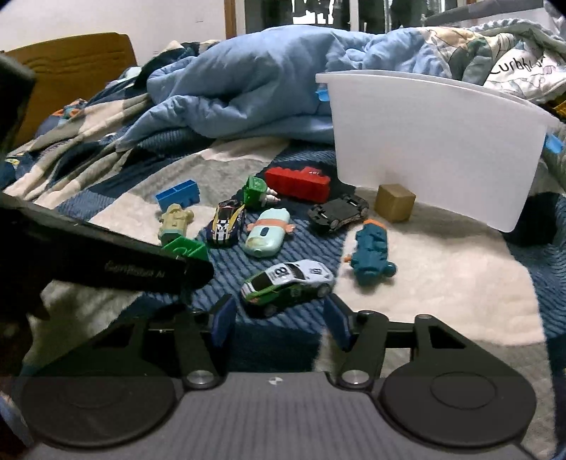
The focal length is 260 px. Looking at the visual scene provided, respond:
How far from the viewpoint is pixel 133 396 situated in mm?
44

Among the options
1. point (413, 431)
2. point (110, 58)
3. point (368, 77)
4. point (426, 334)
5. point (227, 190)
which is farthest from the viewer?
point (110, 58)

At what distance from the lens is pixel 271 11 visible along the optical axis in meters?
1.973

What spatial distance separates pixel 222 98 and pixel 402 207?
1.241 ft

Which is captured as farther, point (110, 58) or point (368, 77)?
point (110, 58)

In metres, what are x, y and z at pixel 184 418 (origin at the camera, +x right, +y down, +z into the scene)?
(-0.019, 0.037, 0.042)

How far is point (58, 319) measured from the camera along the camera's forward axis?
14.6cm

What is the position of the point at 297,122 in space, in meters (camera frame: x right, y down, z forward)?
(0.030, -0.188, 0.402)

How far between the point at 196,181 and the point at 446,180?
31.0 cm

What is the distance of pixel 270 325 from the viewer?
0.503ft

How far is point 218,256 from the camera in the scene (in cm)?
21.3

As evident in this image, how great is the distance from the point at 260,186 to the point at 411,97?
0.589 feet

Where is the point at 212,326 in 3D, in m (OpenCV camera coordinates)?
(-0.025, 0.033, 0.091)

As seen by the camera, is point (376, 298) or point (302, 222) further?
point (302, 222)

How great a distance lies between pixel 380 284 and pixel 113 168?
0.496 meters

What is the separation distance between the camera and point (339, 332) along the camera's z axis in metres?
0.100

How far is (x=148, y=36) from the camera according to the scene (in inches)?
63.48

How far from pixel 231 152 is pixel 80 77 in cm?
145.6

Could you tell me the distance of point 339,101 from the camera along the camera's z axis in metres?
0.259

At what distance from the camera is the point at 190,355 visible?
6.6 centimetres

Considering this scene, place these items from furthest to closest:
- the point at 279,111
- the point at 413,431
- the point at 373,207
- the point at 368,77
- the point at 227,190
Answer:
the point at 279,111 > the point at 227,190 > the point at 373,207 > the point at 368,77 > the point at 413,431

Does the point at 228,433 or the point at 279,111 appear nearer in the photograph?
the point at 228,433

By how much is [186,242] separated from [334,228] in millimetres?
127
